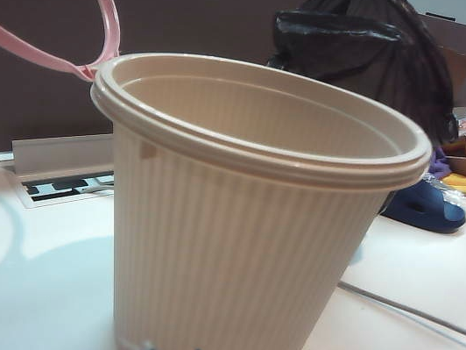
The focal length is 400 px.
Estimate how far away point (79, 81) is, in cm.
66.1
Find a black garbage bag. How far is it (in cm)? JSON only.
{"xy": [365, 44], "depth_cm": 41.7}
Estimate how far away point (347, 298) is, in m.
0.526
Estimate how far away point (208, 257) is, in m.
0.255
